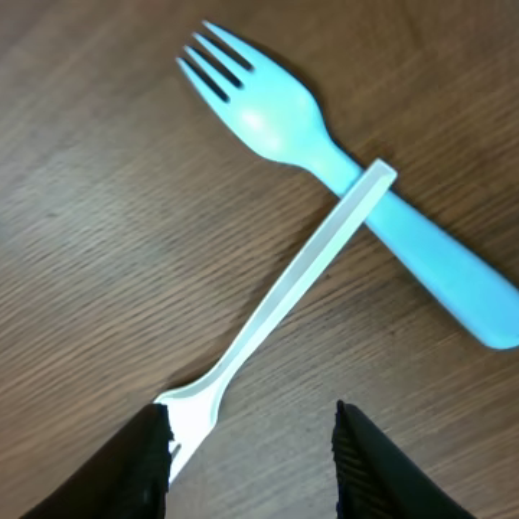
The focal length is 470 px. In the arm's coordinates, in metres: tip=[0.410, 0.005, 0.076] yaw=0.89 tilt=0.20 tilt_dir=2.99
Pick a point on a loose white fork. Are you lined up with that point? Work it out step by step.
Loose white fork: at (289, 281)
Going straight down, the gripper lands at: (275, 286)
Gap right in the image ≈ 0.005 m
Gap up in the image ≈ 0.002 m
Image right, in the arm's axes = (cos(yaw), sin(yaw)) = (cos(0.89), sin(0.89)) = (0.629, 0.777)
Image up, in the arm's axes = (-sin(yaw), cos(yaw)) = (-0.777, 0.629)
Move = gap right · image right + gap up · image up = 0.005 · (0.629, 0.777) + 0.002 · (-0.777, 0.629) = (0.002, 0.005) m
New position = tip + move = (0.410, 0.005) + (0.002, 0.005) = (0.412, 0.010) m
Distance to move = √(0.002² + 0.005²) = 0.005 m
Lined up (within 0.02 m)? 0.005 < 0.02, so yes
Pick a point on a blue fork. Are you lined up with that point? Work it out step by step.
Blue fork: at (415, 241)
Going straight down, the gripper lands at: (275, 286)
Gap right in the image ≈ 0.050 m
Gap up in the image ≈ 0.020 m
Image right, in the arm's axes = (cos(yaw), sin(yaw)) = (cos(0.89), sin(0.89)) = (0.629, 0.777)
Image up, in the arm's axes = (-sin(yaw), cos(yaw)) = (-0.777, 0.629)
Move = gap right · image right + gap up · image up = 0.050 · (0.629, 0.777) + 0.020 · (-0.777, 0.629) = (0.016, 0.051) m
New position = tip + move = (0.410, 0.005) + (0.016, 0.051) = (0.426, 0.056) m
Distance to move = √(0.016² + 0.051²) = 0.053 m
Lined up (within 0.02 m)? 0.053 ≥ 0.02, so no
